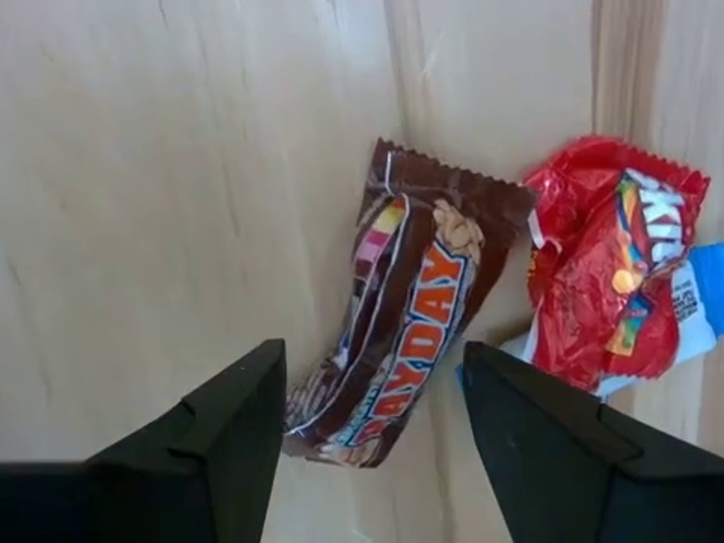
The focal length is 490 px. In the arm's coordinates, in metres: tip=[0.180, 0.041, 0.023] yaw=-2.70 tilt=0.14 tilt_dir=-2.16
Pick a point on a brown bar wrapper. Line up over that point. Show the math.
Brown bar wrapper: pixel (404, 326)
Where the gripper would land: (370, 345)
Gap right in the picture ~ 0.009 m
Gap up in the picture ~ 0.005 m
Picture right, in the arm's axes = (cos(yaw), sin(yaw)) = (cos(-2.70), sin(-2.70)) = (-0.904, -0.427)
Picture up, in the arm's axes = (-sin(yaw), cos(yaw)) = (0.427, -0.904)
Move = gap right * picture right + gap up * picture up = 0.009 * (-0.904, -0.427) + 0.005 * (0.427, -0.904) = (-0.006, -0.008) m
Target = tip + move = (0.180, 0.041) + (-0.006, -0.008) = (0.174, 0.033) m
Length of the move = sqrt((-0.006)**2 + (-0.008)**2) = 0.010 m
Lined up already (within 0.02 m)? 0.010 < 0.02, so yes
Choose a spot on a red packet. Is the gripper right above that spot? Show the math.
Red packet: pixel (608, 272)
Where the gripper would land: (370, 345)
Gap right in the picture ~ 0.062 m
Gap up in the picture ~ 0.016 m
Picture right, in the arm's axes = (cos(yaw), sin(yaw)) = (cos(-2.70), sin(-2.70)) = (-0.904, -0.427)
Picture up, in the arm's axes = (-sin(yaw), cos(yaw)) = (0.427, -0.904)
Move = gap right * picture right + gap up * picture up = 0.062 * (-0.904, -0.427) + 0.016 * (0.427, -0.904) = (-0.049, -0.041) m
Target = tip + move = (0.180, 0.041) + (-0.049, -0.041) = (0.131, 0.000) m
Length of the move = sqrt((-0.049)**2 + (-0.041)**2) = 0.064 m
Lined up (within 0.02 m)? 0.064 >= 0.02, so no
